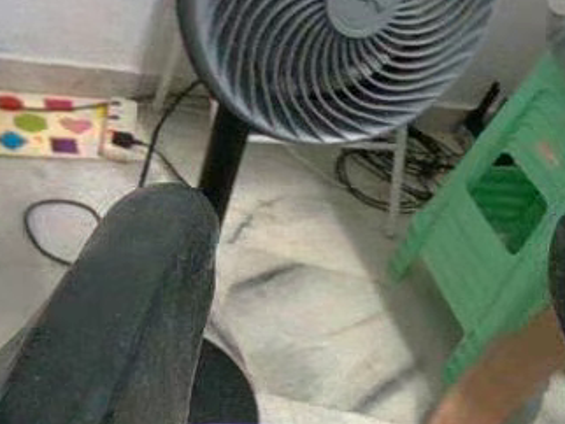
the spot at pixel (25, 261) vs the spot at pixel (130, 113) closest: spot at pixel (25, 261)
the spot at pixel (386, 298) to the spot at pixel (130, 113) dist (cm): 62
distance from the spot at pixel (243, 49) to the spot at pixel (323, 97) (cm): 8
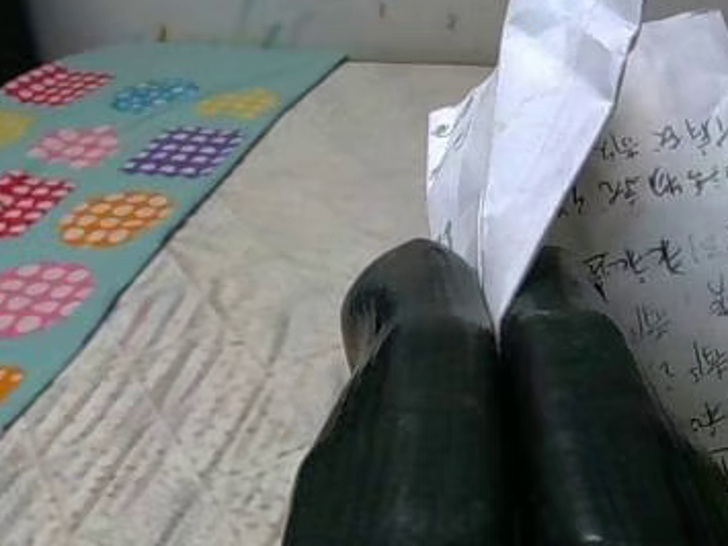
the spot at pixel (550, 413) vs the spot at pixel (19, 495) closest: spot at pixel (550, 413)
the spot at pixel (550, 413) to the spot at pixel (564, 13) dist (cm): 5
distance from the spot at pixel (44, 130) to the spot at pixel (76, 403) (cm): 59
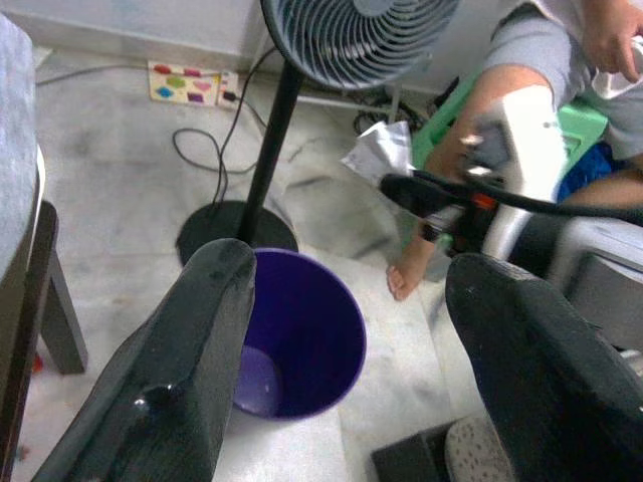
the spot at pixel (614, 154) vs the spot at pixel (335, 427) closest: spot at pixel (335, 427)
the spot at pixel (326, 67) to the spot at pixel (335, 427) dist (cm): 69
distance from the spot at pixel (76, 254) to the spot at pixel (578, 259) (cm): 93
